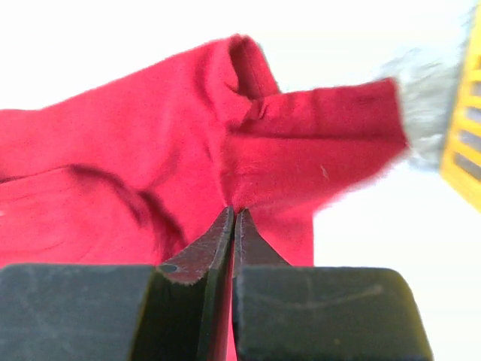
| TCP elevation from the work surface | 0.076m |
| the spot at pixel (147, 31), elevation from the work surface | 0.000m |
